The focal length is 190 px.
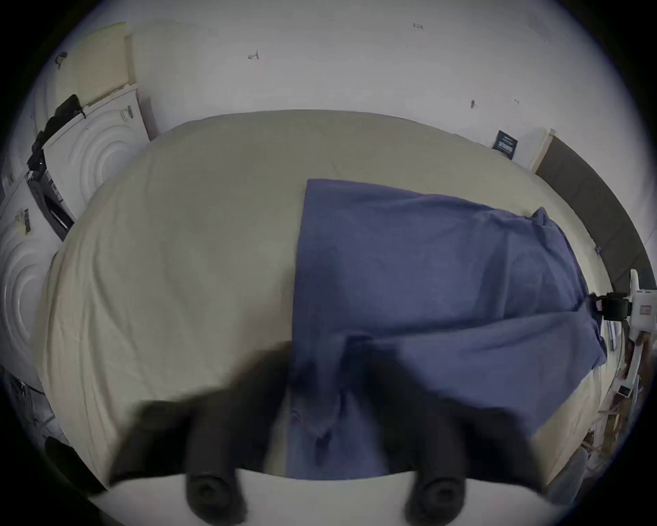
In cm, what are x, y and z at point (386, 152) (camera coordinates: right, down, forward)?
(11.6, -22.2, 33.7)

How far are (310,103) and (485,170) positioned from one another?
71.1cm

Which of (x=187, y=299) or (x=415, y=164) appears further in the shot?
(x=415, y=164)

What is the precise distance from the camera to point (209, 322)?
0.139 metres

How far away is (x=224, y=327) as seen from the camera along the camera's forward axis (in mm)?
138

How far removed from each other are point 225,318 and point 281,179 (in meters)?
0.201

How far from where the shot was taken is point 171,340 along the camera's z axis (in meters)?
0.125

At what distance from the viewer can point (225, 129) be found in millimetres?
441

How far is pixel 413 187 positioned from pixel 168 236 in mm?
349

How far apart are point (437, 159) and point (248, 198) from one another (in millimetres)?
406

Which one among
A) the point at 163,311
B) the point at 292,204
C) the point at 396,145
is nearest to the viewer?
the point at 163,311

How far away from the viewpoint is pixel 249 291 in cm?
15.8

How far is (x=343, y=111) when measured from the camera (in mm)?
623

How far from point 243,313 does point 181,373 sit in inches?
3.11

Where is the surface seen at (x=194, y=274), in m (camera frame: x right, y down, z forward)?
(-0.134, 0.010, 0.163)

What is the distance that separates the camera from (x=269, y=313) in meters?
0.148

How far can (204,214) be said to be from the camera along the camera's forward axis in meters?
0.210

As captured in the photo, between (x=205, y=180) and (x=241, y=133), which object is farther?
(x=241, y=133)

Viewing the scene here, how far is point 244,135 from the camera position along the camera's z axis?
15.19 inches

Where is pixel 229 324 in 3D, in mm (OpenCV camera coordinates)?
(-81, 49, 140)

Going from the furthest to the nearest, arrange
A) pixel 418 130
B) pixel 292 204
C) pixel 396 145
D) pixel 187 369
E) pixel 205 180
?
pixel 418 130, pixel 396 145, pixel 205 180, pixel 292 204, pixel 187 369

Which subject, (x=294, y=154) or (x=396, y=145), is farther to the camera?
(x=396, y=145)
